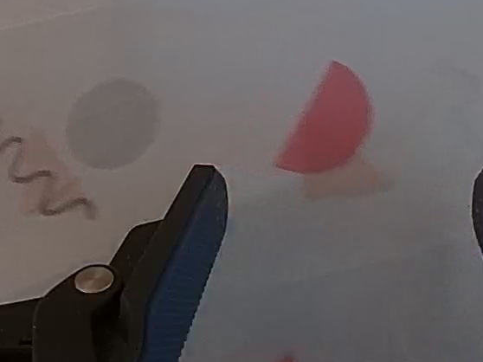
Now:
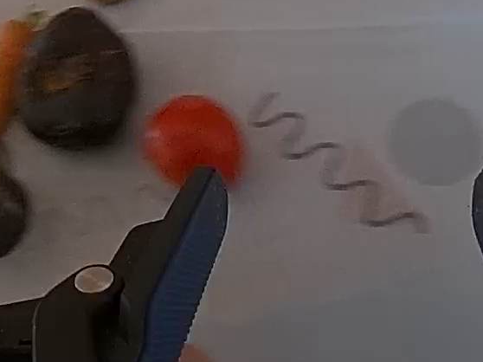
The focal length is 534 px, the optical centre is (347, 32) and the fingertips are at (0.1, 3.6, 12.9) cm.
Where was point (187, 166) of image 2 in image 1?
out of view
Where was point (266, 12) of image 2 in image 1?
out of view
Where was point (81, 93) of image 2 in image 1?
out of view
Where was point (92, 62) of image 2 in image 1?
out of view
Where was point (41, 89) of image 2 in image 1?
out of view
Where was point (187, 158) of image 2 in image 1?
out of view
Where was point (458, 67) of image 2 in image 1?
[139, 45]
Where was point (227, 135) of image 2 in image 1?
out of view
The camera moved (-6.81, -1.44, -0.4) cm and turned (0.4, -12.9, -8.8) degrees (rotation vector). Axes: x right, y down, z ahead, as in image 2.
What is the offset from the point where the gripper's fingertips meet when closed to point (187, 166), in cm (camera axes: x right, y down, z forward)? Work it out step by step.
Match in image 1: out of view, so can't triangulate
Depth ≈ 14.5 cm
Right of the camera ≈ -4.6 cm
Down from the camera ≈ 3.9 cm
From the fingertips = (right, down, depth) - fingertips = (-4.6, 3.9, 14.5) - (0.1, 3.6, 12.9) = (-4.7, 0.3, 1.6) cm
Between the fingers? maybe
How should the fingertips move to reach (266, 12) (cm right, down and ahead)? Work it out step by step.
Match in image 1: out of view, so can't triangulate
Depth ≈ 20.2 cm
Right of the camera = (x - centre x) · depth / focal length = (266 - 347) · 20.2 / 534 = -3.1 cm
Down from the camera = (y - centre y) · depth / focal length = (12 - 32) · 20.2 / 534 = -0.8 cm
From the fingertips = (right, down, depth) - fingertips = (-3.1, -0.8, 20.2) - (0.1, 3.6, 12.9) = (-3.2, -4.4, 7.3) cm
Between the fingers? no
